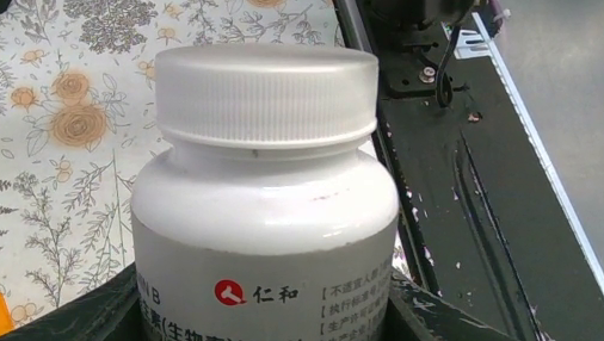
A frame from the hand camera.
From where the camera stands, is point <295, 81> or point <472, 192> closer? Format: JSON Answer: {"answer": "point <295, 81>"}
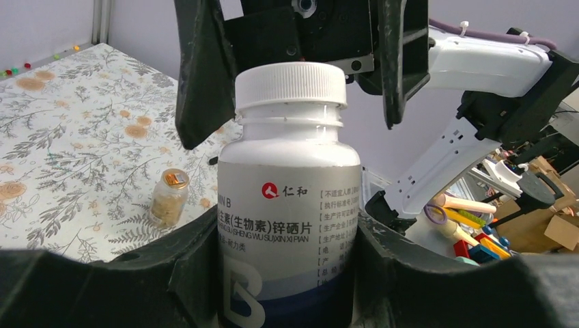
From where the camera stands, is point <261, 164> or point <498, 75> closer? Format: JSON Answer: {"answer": "point <261, 164>"}
